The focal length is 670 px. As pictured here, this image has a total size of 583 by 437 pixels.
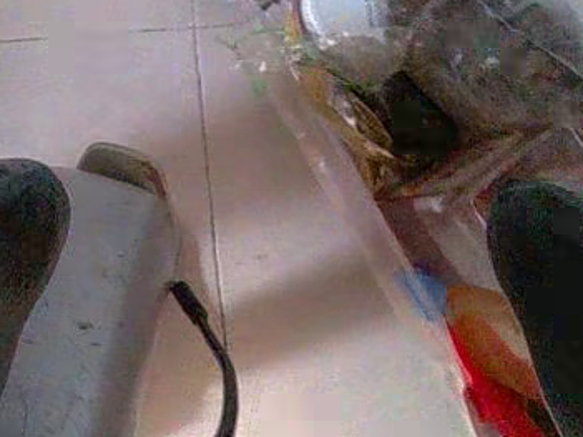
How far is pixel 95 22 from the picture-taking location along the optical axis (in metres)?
0.547

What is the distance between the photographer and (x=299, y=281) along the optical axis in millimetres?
588

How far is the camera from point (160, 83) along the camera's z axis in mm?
559

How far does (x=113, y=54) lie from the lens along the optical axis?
0.553m

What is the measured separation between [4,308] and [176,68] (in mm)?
498

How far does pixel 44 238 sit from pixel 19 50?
514 millimetres

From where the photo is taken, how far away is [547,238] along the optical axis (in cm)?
8.6

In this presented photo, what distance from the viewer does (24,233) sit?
84 millimetres

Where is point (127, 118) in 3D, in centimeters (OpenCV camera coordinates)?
(-14.1, -8.5, 56.2)

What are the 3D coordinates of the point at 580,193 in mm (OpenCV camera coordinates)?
(37, -3, 90)

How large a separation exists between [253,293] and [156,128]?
0.164m

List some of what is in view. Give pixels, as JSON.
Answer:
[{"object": "door bins", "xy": [449, 90]}]

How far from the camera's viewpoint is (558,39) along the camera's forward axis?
0.870 ft

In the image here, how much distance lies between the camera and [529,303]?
0.308 feet
